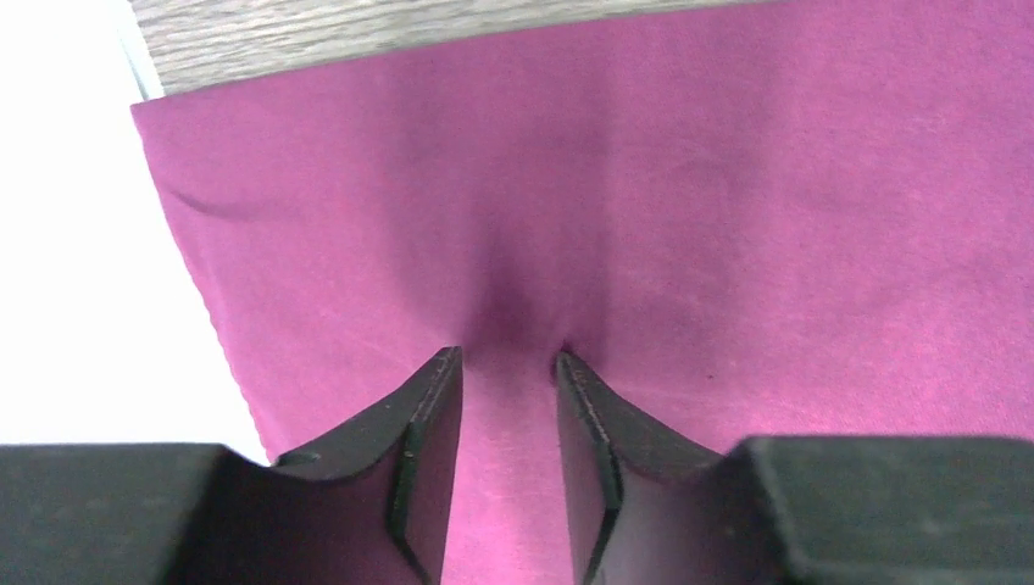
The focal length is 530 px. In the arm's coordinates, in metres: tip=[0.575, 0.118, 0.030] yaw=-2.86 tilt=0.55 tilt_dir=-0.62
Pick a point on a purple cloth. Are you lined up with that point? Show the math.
Purple cloth: at (709, 194)
Where the gripper would land: (515, 349)
Error right in the image ≈ 0.046 m
Error up in the image ≈ 0.051 m
Image right, in the arm's axes = (cos(yaw), sin(yaw)) = (cos(-2.86), sin(-2.86)) = (-0.961, -0.278)
Image up, in the arm's axes = (-sin(yaw), cos(yaw)) = (0.278, -0.961)
Move = error right × image right + error up × image up = 0.046 × (-0.961, -0.278) + 0.051 × (0.278, -0.961) = (-0.030, -0.062) m
New position = tip + move = (0.575, 0.118) + (-0.030, -0.062) = (0.545, 0.056) m
Length of the move = √((-0.030)² + (-0.062)²) = 0.069 m
Lined up (within 0.02 m)? 0.069 ≥ 0.02, so no
